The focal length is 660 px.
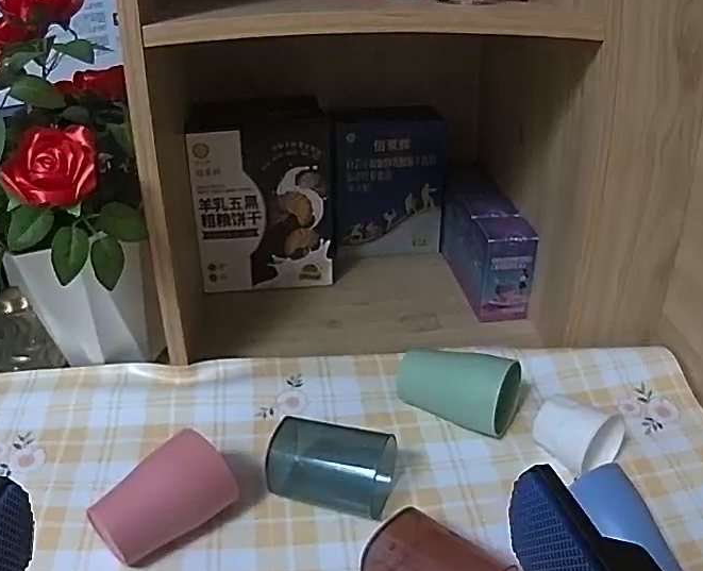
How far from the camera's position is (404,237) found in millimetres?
946

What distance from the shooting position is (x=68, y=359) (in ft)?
2.268

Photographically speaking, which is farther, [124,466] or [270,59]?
[270,59]

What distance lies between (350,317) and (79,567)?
46.3 centimetres

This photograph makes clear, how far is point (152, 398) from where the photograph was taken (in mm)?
629

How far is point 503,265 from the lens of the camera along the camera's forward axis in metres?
0.776

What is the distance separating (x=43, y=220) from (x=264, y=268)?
1.221ft

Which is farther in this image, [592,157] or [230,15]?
[592,157]

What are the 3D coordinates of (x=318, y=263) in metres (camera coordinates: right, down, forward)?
(-0.043, -0.029, 0.866)

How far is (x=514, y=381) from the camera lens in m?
0.604

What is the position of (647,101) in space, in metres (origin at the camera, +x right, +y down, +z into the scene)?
(0.296, -0.181, 0.587)

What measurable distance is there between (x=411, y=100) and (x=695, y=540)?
2.243ft

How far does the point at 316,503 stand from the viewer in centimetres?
51.4

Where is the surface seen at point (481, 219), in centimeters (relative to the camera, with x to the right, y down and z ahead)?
(16.1, -8.1, 80.0)

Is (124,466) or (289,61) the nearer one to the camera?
(124,466)

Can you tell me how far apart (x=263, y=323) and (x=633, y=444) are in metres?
0.454

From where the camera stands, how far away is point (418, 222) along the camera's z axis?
941 mm

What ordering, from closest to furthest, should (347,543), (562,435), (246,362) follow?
(347,543) < (562,435) < (246,362)

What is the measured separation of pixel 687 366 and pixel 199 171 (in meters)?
0.617

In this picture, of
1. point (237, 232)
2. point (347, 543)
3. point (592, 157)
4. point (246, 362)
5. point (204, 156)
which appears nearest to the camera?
point (347, 543)

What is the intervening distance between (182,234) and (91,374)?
0.181m

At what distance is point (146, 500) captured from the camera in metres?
0.451

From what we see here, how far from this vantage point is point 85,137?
49.9 centimetres
